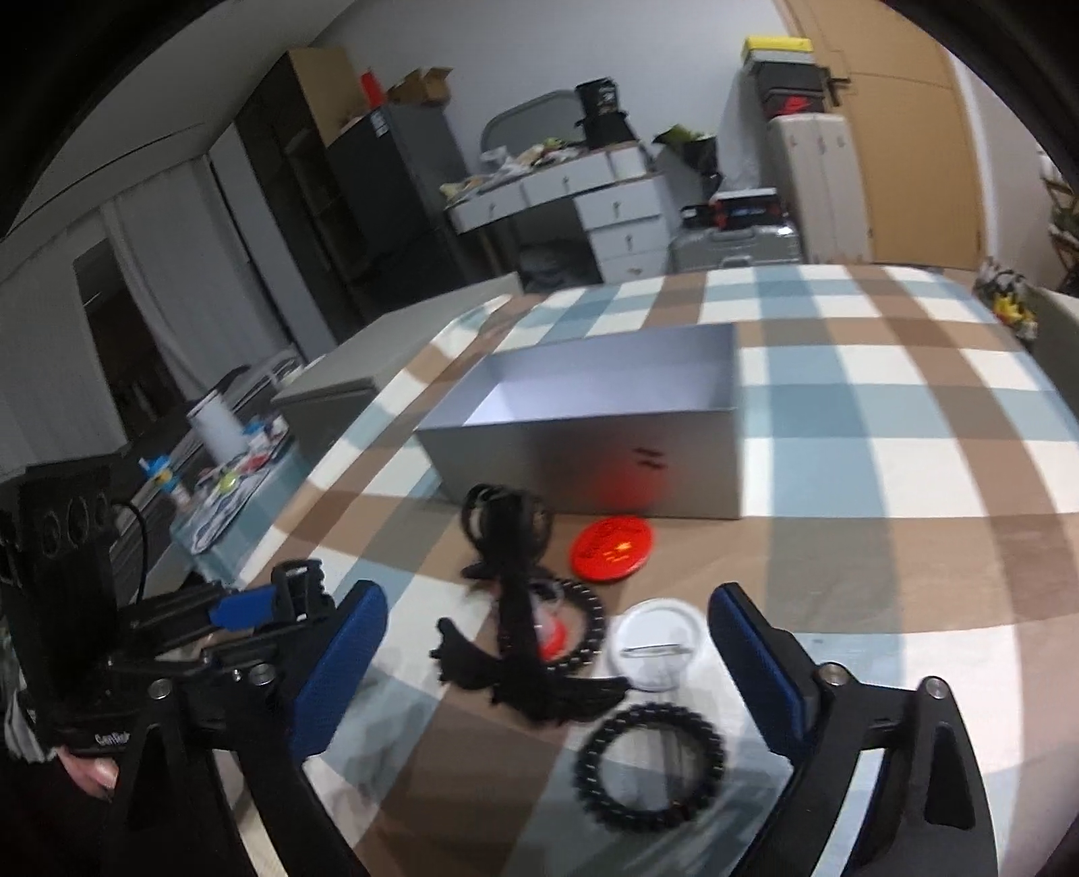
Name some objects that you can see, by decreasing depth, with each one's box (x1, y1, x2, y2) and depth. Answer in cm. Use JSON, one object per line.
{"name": "dark gray cabinet", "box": [327, 105, 490, 311], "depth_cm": 152.7}
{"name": "white desk", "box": [448, 144, 678, 283], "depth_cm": 142.7}
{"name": "white suitcase", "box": [768, 113, 872, 263], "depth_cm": 97.6}
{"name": "red round badge", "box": [571, 516, 653, 583], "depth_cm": 19.5}
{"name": "black spiral hair tie", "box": [498, 577, 607, 675], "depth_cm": 18.2}
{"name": "gray open box", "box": [416, 324, 742, 519], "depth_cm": 17.1}
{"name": "black spiral hair tie", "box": [574, 703, 725, 833], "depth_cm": 11.1}

